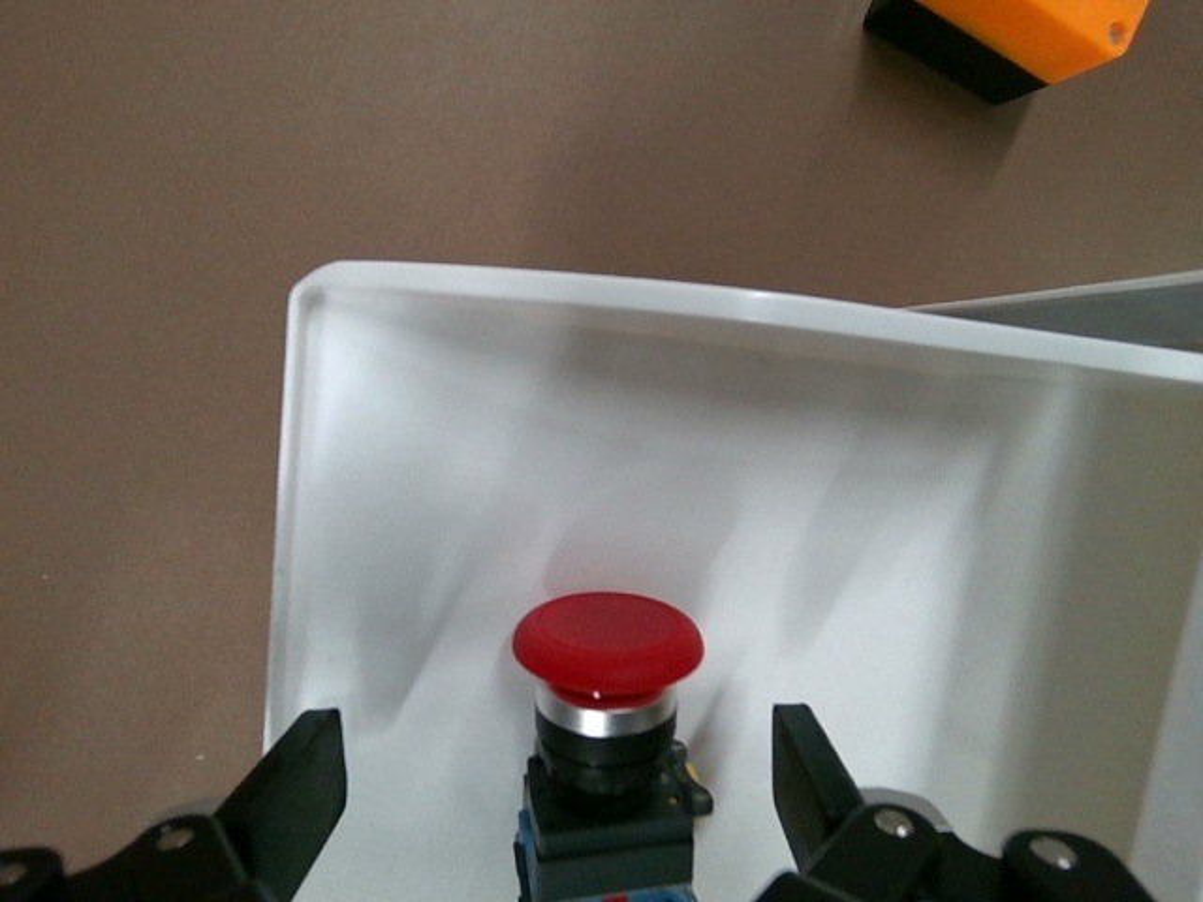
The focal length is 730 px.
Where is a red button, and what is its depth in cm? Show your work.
Location: (608, 649)
Endpoints: (514, 649), (702, 649)
Span in pixels = 702 - 514 = 188 px
True span: about 3.9 cm
Depth = focal length * true span / span in pixels = 730 * 3.9 / 188 = 15.1 cm
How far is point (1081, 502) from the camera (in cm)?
16.2
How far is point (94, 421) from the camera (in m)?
0.273
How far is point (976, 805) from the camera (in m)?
0.180
